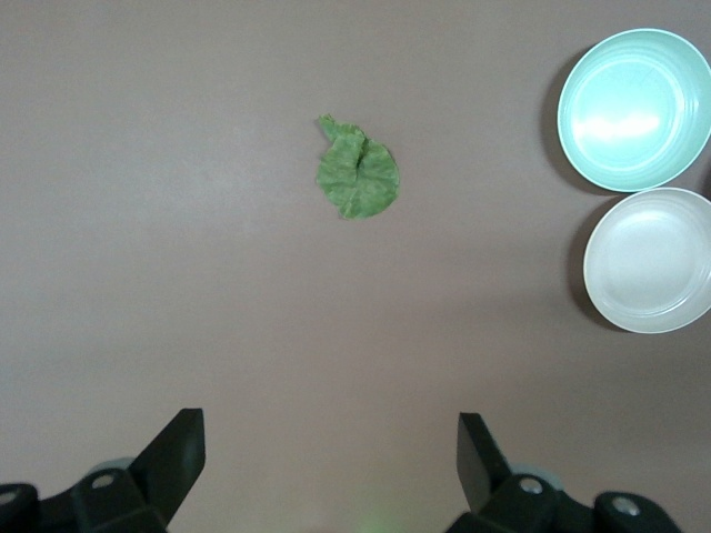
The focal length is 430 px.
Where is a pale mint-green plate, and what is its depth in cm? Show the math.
Position in the image: (636, 97)
Opposite edges: (634, 30), (634, 191)
Apparent size = 191 - 30 = 161 px
Physical size ~ 19.8 cm
Depth = focal length * physical size / apparent size = 430 * 19.8 / 161 = 52.9 cm
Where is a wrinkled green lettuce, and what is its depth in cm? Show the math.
Position in the image: (359, 177)
Opposite edges: (356, 218), (360, 129)
Apparent size = sqrt((360 - 356)**2 + (218 - 129)**2) = 89 px
Physical size ~ 11.7 cm
Depth = focal length * physical size / apparent size = 430 * 11.7 / 89 = 56.5 cm
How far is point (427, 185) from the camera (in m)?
0.587
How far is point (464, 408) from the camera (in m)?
0.637
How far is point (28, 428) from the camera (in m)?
0.658
